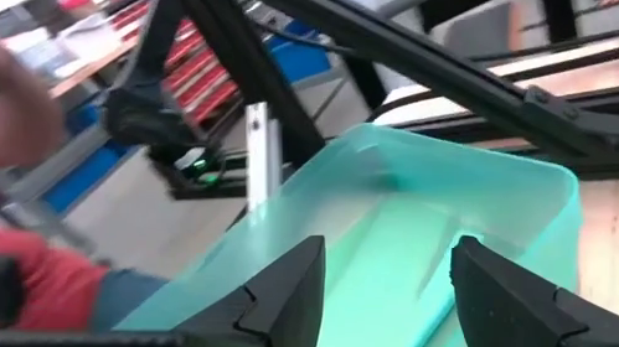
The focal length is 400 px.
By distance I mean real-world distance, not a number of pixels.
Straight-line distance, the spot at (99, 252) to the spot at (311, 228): 273.6 cm.
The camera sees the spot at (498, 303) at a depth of 7.3 cm.
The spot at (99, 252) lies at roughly 266.9 cm from the camera.
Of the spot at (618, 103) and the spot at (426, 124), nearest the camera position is the spot at (618, 103).
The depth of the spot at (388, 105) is 42.7 cm.
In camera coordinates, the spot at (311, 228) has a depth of 32.3 cm.
